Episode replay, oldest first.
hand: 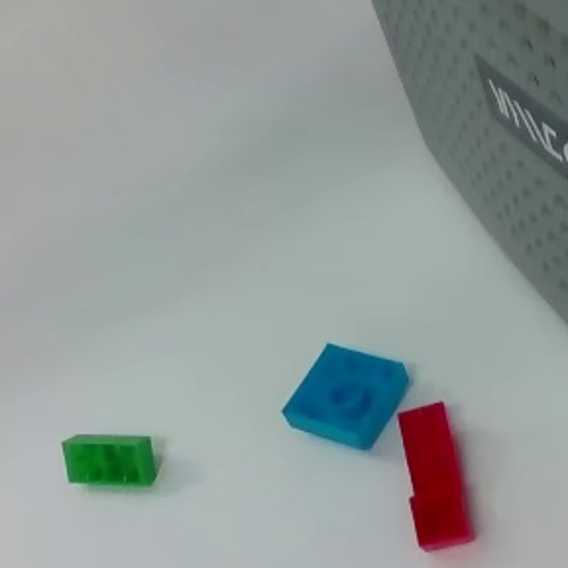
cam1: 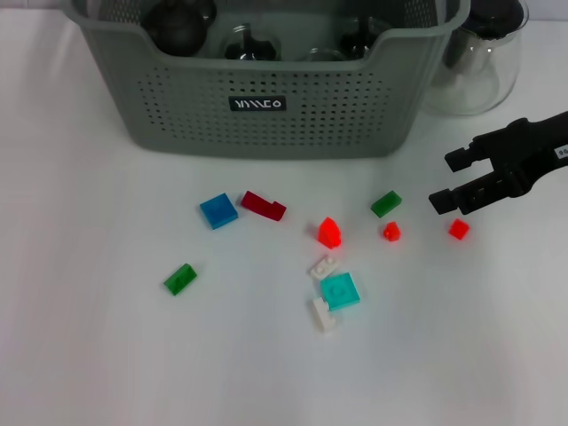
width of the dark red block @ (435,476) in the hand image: 16 mm
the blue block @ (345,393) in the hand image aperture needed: 34 mm
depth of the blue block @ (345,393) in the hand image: 400 mm
